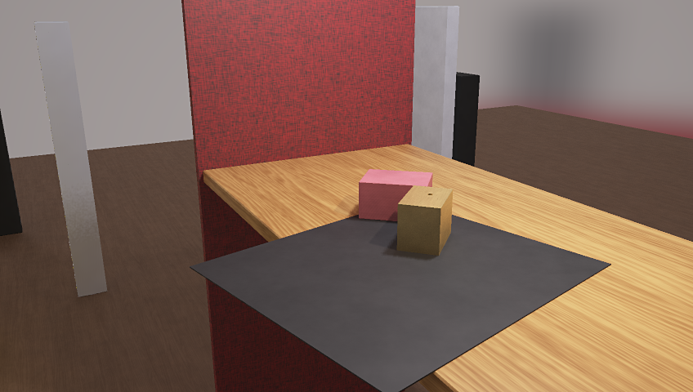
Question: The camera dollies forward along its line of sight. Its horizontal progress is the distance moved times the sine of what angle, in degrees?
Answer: about 72°

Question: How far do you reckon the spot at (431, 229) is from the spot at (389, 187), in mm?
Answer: about 151 millimetres

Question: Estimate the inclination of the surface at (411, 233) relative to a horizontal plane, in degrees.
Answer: about 90°

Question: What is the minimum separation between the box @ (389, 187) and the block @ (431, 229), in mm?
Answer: about 25 millimetres

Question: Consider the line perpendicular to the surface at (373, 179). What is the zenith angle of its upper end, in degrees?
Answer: about 1°

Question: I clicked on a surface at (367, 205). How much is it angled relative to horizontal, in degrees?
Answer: about 90°

